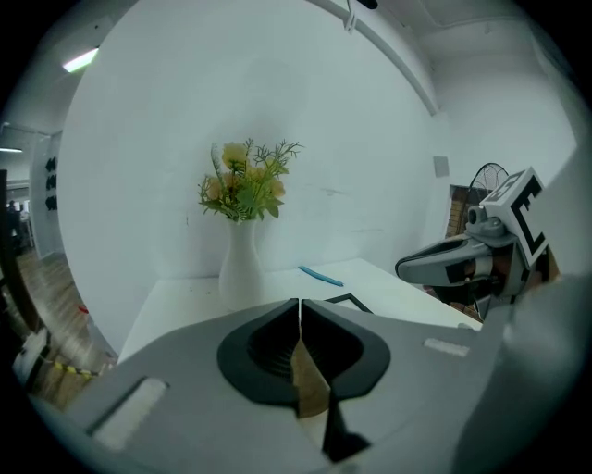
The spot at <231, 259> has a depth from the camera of 24 centimetres.
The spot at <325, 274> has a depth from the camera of 47 centimetres.
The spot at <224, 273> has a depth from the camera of 24 centimetres.
